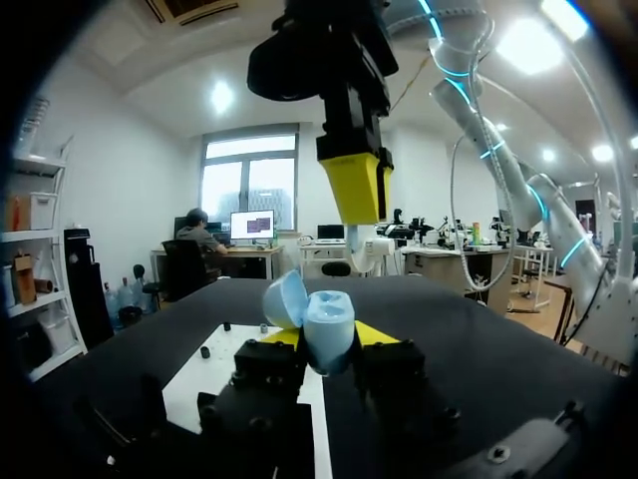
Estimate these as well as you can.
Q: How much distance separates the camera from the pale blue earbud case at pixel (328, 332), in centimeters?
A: 9.0 cm
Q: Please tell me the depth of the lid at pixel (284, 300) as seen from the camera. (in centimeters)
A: 9.4 cm
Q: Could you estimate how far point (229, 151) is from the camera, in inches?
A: 109.9 in
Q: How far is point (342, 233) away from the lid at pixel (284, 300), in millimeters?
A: 2383 mm
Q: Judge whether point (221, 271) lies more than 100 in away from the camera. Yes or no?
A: No
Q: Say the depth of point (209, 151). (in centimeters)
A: 277.6 cm
